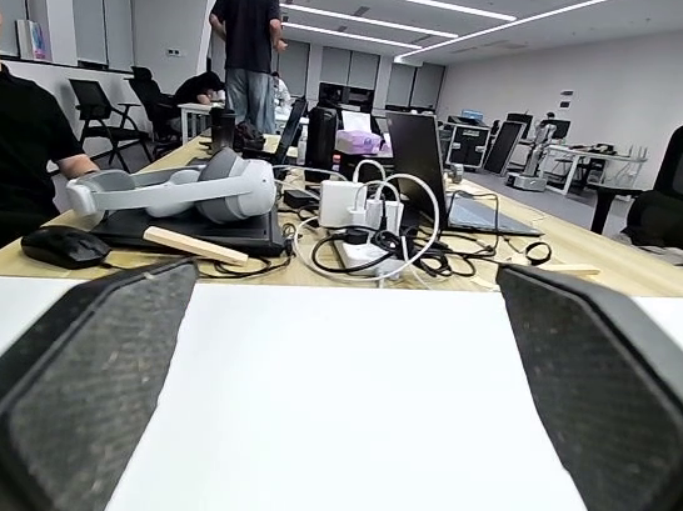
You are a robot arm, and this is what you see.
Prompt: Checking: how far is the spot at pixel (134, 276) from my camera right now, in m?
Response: About 0.074 m

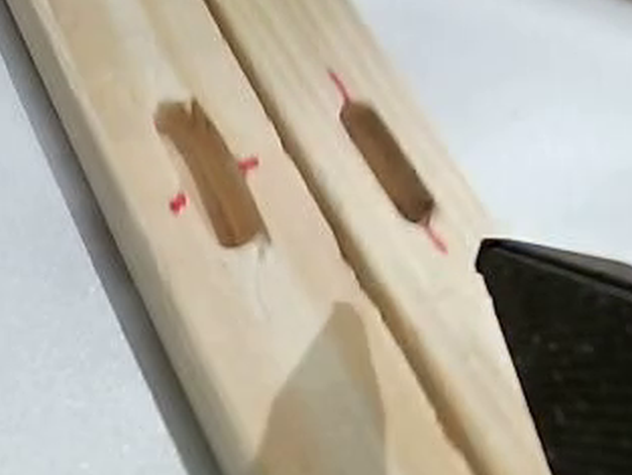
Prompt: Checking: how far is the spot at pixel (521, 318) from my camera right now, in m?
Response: About 0.094 m

